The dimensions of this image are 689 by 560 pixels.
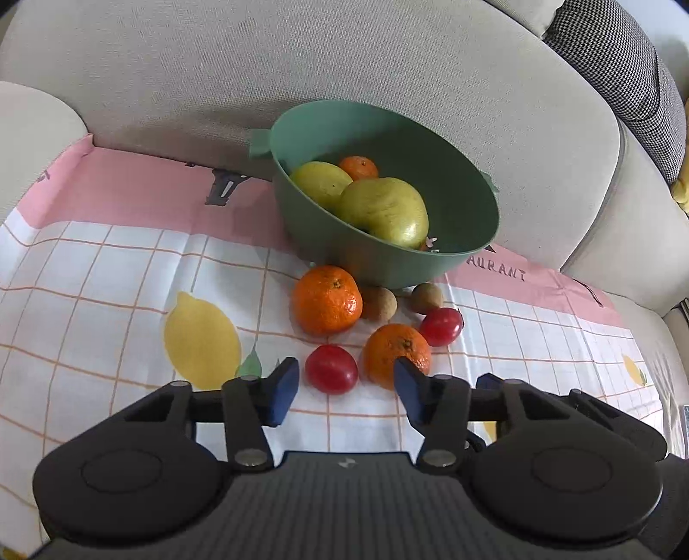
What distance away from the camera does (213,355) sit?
181 mm

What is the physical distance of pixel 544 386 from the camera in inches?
10.35

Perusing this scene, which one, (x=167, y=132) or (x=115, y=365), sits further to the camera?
(x=167, y=132)

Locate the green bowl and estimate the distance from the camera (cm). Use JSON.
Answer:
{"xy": [474, 203], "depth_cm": 27.7}

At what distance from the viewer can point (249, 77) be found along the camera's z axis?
0.843 feet

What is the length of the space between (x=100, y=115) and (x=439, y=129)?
1.299 feet

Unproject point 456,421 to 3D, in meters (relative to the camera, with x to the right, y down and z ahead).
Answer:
(0.028, 0.034, 0.073)

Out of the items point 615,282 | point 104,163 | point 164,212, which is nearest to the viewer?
point 164,212

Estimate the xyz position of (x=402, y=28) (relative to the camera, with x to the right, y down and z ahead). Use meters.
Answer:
(0.056, -0.263, 0.247)

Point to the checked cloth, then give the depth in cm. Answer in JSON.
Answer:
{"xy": [108, 267], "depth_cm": 18.4}

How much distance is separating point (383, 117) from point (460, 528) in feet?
1.10

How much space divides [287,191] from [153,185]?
0.532ft

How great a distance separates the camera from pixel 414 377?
0.365 feet

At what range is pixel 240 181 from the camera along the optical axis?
0.29 m

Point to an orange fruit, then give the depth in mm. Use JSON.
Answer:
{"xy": [358, 167], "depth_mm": 295}

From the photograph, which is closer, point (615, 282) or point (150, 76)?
point (150, 76)

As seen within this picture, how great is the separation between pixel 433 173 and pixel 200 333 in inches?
10.54

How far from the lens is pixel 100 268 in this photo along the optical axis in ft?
0.59

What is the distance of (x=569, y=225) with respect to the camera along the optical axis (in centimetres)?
42.1

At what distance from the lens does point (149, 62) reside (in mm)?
224
